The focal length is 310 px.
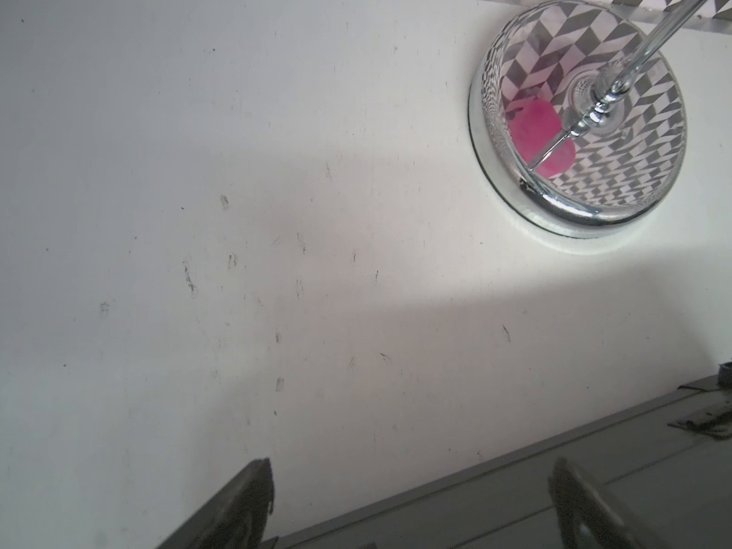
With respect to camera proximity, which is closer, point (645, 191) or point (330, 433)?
point (330, 433)

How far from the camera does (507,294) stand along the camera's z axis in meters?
0.190

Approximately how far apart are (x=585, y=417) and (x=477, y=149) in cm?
17.4

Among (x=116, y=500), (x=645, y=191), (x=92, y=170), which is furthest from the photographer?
(x=645, y=191)

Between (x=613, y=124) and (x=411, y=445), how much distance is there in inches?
9.94

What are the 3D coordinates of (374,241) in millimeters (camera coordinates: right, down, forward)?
(6, -18, 185)

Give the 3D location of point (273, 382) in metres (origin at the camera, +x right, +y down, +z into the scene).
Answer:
(-0.048, 0.054, 0.164)

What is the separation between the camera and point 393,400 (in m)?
0.170

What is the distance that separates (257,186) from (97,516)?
168 mm

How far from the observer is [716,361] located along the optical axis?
0.200 m

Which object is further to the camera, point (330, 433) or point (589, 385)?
point (589, 385)

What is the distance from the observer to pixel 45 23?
185mm

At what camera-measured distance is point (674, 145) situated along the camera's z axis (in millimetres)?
204

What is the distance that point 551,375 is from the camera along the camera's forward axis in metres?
0.185

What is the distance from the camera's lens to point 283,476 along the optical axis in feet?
0.512

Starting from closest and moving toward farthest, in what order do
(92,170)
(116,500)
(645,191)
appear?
(116,500)
(92,170)
(645,191)

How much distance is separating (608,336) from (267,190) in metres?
0.234

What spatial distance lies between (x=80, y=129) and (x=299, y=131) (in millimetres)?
116

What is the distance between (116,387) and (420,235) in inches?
6.94

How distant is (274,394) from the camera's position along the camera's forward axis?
0.163 m

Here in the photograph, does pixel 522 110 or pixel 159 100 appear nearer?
pixel 159 100

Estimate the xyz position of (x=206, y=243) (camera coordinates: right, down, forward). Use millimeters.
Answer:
(-87, -16, 174)

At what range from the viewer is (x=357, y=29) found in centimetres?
20.8
